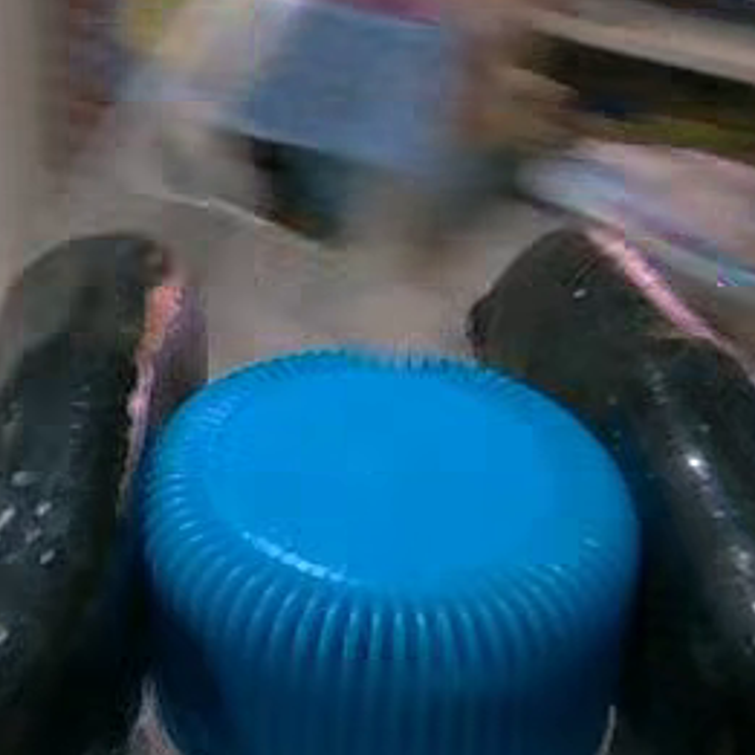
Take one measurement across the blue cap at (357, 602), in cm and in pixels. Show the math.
Real size ≈ 2.7 cm
Edges: (151, 585), (623, 625)
Size in the image = sqrt((623 - 151)^2 + (625 - 585)^2) = 474 px
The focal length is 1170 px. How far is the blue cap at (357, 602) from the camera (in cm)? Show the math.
Depth = focal length * real size / size in the image = 1170 * 2.7 / 474 = 6.7 cm
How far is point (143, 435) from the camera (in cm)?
7.3
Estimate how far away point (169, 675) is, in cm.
6.8
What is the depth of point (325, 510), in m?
0.07
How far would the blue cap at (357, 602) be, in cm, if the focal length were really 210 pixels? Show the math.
Depth = focal length * real size / size in the image = 210 * 2.7 / 474 = 1.2 cm
